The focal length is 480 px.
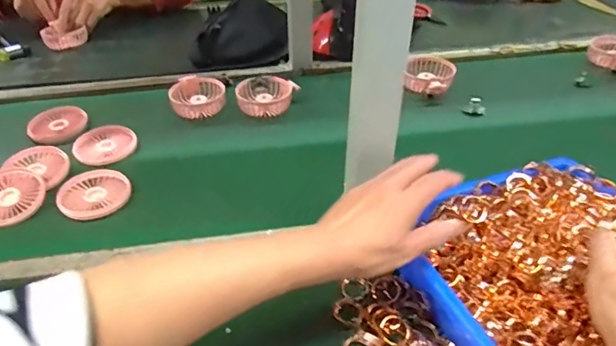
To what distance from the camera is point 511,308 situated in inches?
17.07

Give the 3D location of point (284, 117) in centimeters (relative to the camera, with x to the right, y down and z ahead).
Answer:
(-3.8, -8.8, 76.3)

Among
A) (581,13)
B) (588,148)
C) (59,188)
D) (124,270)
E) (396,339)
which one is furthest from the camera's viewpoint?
(581,13)

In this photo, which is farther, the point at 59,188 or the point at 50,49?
the point at 50,49

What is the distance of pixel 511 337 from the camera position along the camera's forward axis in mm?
408

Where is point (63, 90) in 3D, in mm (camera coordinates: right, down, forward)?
(-432, -147, 828)

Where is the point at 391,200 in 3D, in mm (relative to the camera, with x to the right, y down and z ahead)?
(68, 23, 393)

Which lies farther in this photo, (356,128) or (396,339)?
(356,128)

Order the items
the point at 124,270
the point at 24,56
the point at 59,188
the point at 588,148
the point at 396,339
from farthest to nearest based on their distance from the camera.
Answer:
the point at 24,56, the point at 588,148, the point at 59,188, the point at 396,339, the point at 124,270

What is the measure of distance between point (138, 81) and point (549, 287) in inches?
28.37

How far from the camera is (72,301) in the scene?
0.273 meters

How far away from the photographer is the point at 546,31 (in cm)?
104.8

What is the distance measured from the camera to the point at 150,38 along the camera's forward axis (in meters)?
1.034

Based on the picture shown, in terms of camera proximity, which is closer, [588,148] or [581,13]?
[588,148]

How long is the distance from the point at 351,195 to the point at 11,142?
597 millimetres

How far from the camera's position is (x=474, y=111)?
0.754 m

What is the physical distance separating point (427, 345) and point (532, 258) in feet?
0.424

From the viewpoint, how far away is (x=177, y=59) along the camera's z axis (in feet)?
3.525

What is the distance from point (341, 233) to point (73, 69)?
0.757 metres

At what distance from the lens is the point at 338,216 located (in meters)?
0.386

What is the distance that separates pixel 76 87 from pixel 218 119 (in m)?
0.284

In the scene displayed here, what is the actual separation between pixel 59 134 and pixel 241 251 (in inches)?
20.14

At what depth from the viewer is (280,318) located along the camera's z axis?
449mm
